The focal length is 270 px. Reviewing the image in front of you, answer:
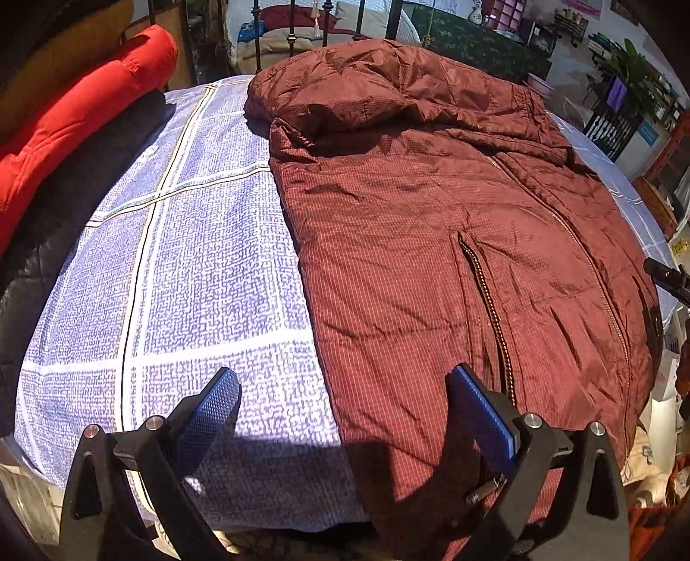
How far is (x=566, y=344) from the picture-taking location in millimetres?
120

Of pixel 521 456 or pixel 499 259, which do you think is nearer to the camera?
pixel 521 456

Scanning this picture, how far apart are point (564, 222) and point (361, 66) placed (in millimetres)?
256

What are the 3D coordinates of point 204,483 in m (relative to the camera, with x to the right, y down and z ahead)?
(-0.071, 0.098, 0.095)

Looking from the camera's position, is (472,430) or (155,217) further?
(155,217)

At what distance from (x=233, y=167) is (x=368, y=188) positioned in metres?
0.132

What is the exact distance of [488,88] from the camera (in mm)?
259

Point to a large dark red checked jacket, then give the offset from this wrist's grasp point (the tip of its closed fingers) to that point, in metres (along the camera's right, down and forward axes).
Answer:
(431, 225), offset (0.055, -0.077, 0.028)

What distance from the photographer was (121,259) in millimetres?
157

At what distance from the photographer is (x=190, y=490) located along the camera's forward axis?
0.092 meters

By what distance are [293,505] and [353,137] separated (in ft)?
0.858

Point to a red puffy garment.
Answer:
(77, 116)

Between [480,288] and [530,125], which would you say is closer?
[480,288]

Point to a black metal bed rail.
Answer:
(291, 36)

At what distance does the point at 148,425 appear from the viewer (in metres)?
0.061

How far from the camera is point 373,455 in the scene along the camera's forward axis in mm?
102

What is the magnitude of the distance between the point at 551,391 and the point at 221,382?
0.546ft

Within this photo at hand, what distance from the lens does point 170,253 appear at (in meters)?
0.162

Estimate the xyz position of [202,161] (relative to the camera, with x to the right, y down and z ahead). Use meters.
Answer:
(-0.145, -0.132, 0.219)

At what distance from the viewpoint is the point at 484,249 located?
5.94 inches
